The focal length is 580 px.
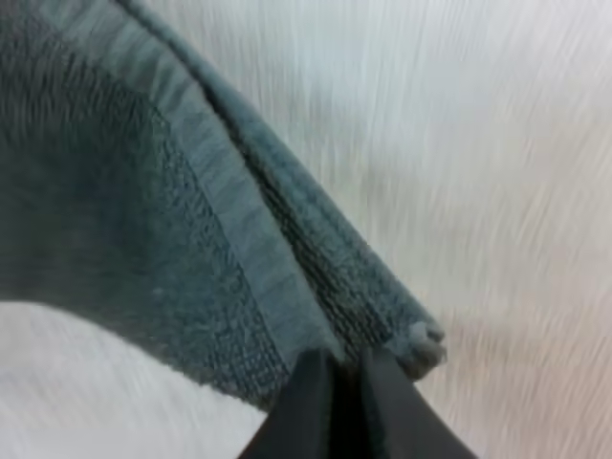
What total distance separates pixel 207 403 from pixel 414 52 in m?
0.196

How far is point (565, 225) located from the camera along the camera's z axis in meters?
0.268

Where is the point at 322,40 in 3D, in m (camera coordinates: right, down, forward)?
(0.005, -0.093, 0.276)

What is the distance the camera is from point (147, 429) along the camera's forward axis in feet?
0.961

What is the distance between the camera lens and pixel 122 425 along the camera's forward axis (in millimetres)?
294

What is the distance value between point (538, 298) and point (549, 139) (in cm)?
7.3

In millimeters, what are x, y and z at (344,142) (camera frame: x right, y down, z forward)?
(15, -46, 278)

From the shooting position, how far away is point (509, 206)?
270 mm

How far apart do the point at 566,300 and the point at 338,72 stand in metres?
0.150

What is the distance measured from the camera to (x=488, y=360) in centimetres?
27.5

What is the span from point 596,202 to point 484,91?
7.1 centimetres

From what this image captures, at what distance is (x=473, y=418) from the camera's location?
0.276m

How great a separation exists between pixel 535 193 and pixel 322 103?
10.7 centimetres

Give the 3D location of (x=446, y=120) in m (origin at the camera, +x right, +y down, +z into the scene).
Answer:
(0.062, -0.055, 0.272)

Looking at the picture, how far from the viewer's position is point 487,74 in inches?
10.54

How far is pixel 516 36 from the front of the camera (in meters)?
0.264

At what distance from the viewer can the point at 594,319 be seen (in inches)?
10.55
